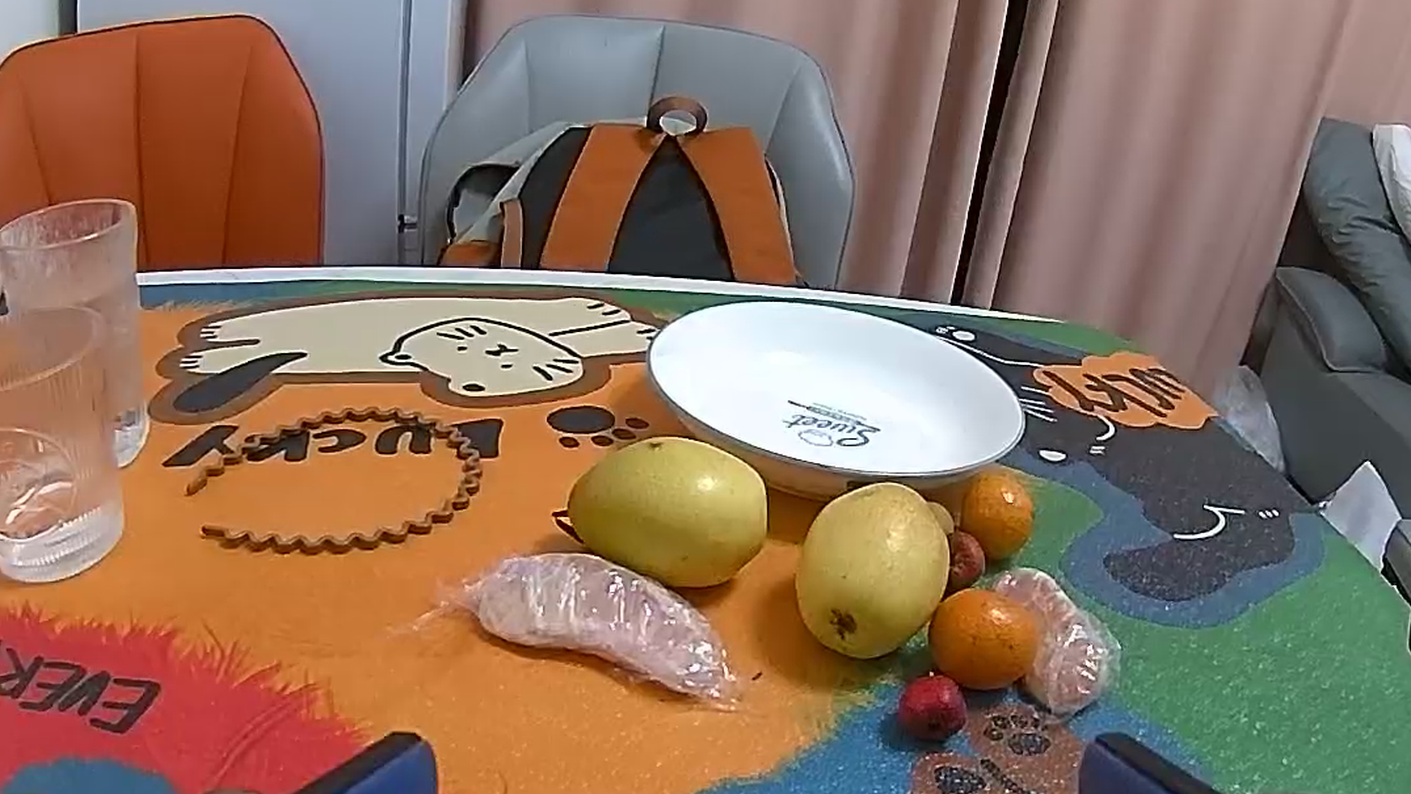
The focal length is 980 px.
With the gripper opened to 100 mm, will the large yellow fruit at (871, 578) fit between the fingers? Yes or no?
Yes.

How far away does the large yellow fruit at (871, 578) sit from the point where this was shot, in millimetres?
362

